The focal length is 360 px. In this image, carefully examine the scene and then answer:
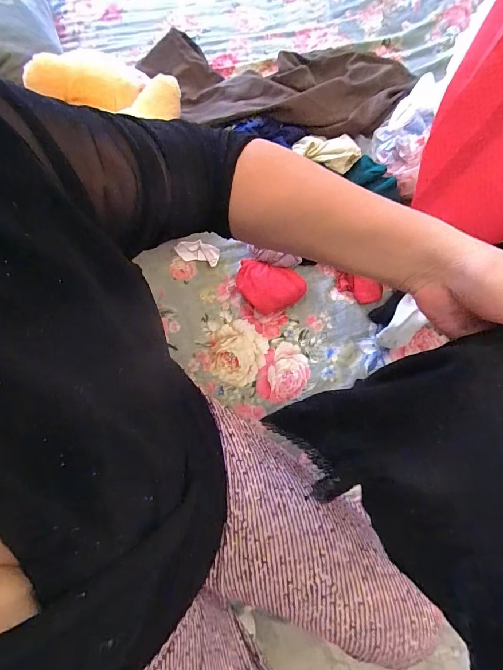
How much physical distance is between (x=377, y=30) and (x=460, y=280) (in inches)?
36.40

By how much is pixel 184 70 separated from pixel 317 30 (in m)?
0.33

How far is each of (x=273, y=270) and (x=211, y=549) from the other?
15.64 inches

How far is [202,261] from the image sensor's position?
62.4cm

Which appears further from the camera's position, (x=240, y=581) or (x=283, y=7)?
(x=283, y=7)

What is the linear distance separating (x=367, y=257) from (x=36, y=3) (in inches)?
39.78

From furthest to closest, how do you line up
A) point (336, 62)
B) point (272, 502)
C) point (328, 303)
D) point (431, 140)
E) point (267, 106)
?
point (336, 62) → point (267, 106) → point (328, 303) → point (431, 140) → point (272, 502)

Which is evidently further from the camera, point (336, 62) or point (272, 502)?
point (336, 62)

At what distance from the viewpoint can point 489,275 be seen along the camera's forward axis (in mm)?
242

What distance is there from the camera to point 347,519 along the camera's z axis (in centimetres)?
46.0

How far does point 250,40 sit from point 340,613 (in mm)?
1101

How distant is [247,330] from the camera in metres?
0.58

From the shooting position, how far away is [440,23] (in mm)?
842

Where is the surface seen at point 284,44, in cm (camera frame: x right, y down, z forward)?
(7.3, -65.9, 80.0)

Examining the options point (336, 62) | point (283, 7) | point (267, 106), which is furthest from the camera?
point (283, 7)

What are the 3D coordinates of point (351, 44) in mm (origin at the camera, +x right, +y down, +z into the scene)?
(226, -667, 821)

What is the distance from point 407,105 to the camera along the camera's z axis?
618 mm

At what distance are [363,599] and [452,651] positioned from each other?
0.67m

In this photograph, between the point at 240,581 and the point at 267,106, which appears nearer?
the point at 240,581

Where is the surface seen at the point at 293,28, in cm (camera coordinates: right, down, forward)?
(9.6, -72.3, 83.2)

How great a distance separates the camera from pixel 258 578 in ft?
1.40

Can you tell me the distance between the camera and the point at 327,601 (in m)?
0.42

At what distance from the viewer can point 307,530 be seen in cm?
43.0
